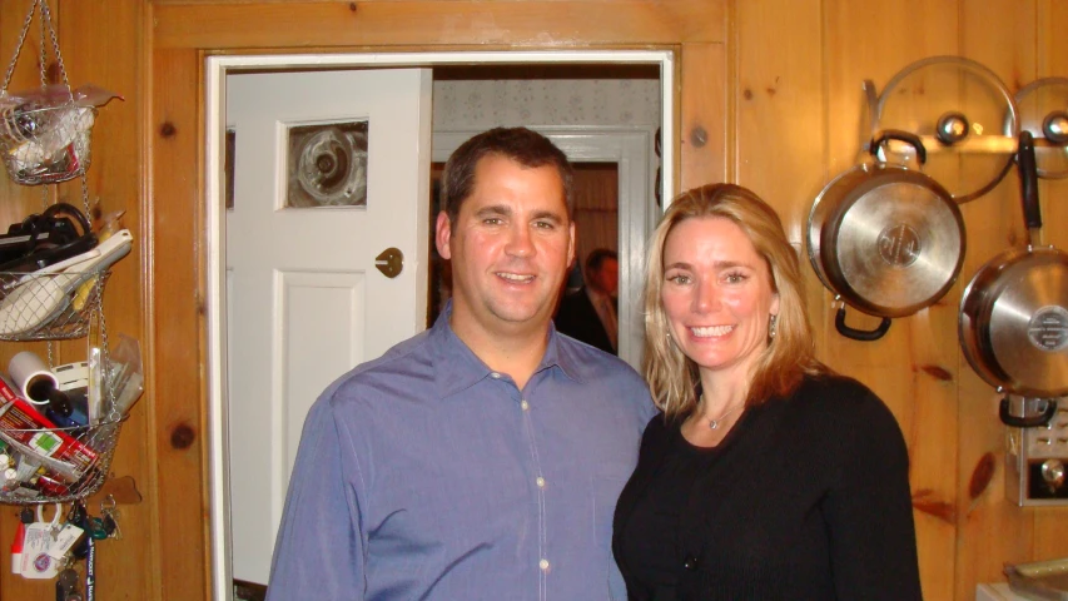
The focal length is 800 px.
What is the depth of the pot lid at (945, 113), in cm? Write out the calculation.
Opposite edges: (866, 128), (1019, 128)
True span: about 28.8 cm
Span in pixels = 1019 - 866 = 153 px
Depth = focal length * true span / span in pixels = 800 * 28.8 / 153 = 150.6 cm
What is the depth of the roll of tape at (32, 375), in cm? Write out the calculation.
Opposite edges: (14, 354), (49, 402)
True span: about 10.5 cm
Span in pixels = sqrt((49 - 14)^2 + (402 - 354)^2) = 59 px
Depth = focal length * true span / span in pixels = 800 * 10.5 / 59 = 142.4 cm
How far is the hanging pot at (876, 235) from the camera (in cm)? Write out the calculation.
Opposite edges: (843, 173), (924, 310)
True span: about 28.3 cm
Span in pixels = sqrt((924 - 843)^2 + (310 - 173)^2) = 159 px
Depth = focal length * true span / span in pixels = 800 * 28.3 / 159 = 142.4 cm
